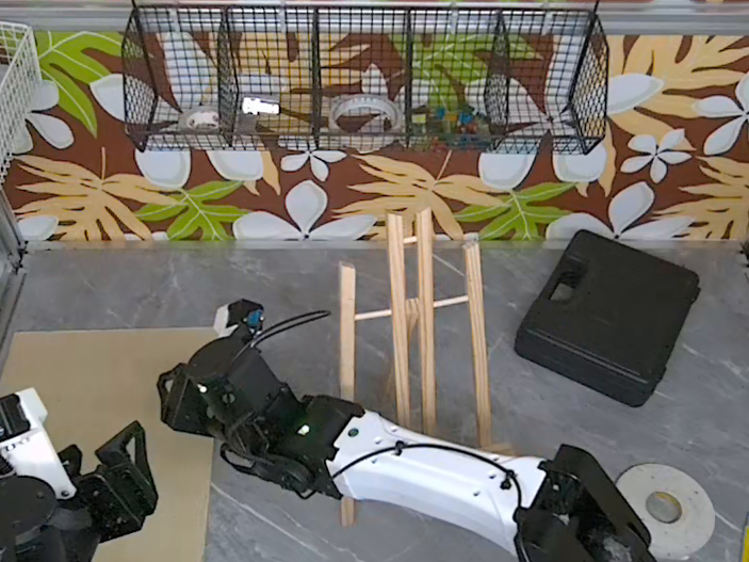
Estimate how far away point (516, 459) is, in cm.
59.4
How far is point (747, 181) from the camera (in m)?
1.180
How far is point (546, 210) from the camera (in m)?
1.222
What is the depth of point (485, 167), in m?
1.157
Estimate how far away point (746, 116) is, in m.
1.091
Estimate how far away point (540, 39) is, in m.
0.952
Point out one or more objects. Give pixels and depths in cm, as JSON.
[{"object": "black plastic case", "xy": [622, 306], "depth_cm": 110.3}, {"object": "white tape roll in basket", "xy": [364, 111], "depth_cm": 100.0}, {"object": "black wire basket", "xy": [321, 61], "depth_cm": 98.5}]
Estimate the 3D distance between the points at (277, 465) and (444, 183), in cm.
63.8
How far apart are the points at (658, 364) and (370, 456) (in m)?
0.575
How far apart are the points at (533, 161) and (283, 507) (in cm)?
61.7
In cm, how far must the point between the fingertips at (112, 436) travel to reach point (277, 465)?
15.4
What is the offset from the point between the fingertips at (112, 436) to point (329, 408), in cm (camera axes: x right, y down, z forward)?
19.6, -2.6, -0.7
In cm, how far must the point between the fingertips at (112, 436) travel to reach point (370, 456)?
24.1
